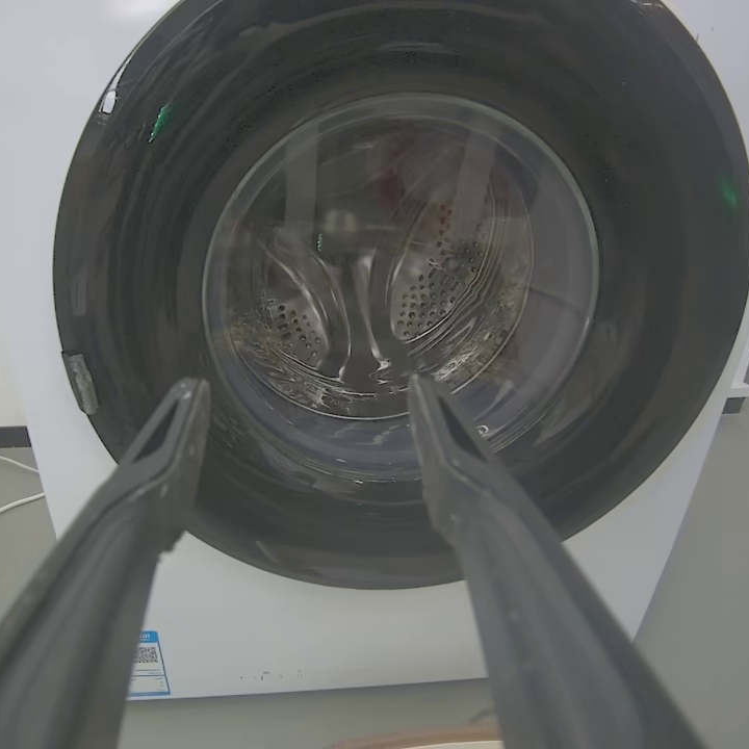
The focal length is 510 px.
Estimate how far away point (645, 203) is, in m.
0.347
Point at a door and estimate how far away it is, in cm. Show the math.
Position in the image: (654, 261)
Opposite edges: (54, 294), (746, 294)
Size in the image = 746 - 54 = 692 px
Physical size ≈ 49.3 cm
Depth = focal length · physical size / size in the image = 510 · 49.3 / 692 = 36.3 cm
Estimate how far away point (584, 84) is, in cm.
31.4
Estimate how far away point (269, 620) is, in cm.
53.5
